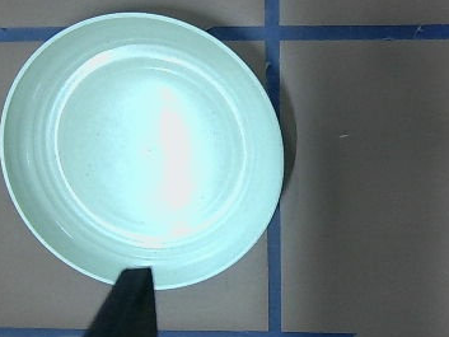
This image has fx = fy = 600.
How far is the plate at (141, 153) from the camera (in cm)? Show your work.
Actual size ≈ 19.6 cm
Opposite edges: (1, 132), (282, 166)
Size in pixels = √((282 - 1)² + (166 - 132)²) = 283 px
Distance = focal length × actual size / size in pixels = 600 × 19.6 / 283 = 41.6 cm
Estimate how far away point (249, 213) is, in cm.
42.4
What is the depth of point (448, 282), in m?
0.449
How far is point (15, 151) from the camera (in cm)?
41.6
